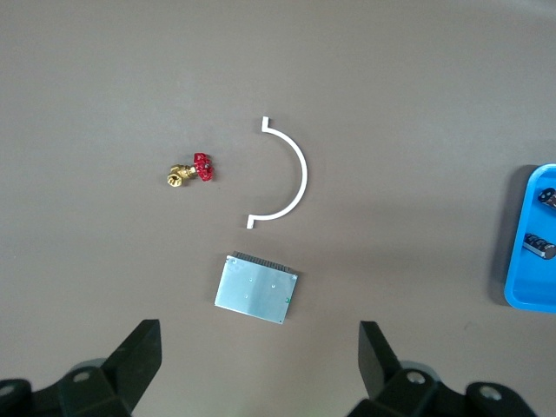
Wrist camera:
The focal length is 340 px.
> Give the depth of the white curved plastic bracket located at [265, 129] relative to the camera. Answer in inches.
23 inches
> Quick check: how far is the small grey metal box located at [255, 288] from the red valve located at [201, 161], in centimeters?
24 centimeters
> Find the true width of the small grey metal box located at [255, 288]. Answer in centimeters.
13 centimeters
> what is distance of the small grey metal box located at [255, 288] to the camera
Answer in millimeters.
605 millimeters
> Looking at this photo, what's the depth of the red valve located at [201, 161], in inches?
22 inches
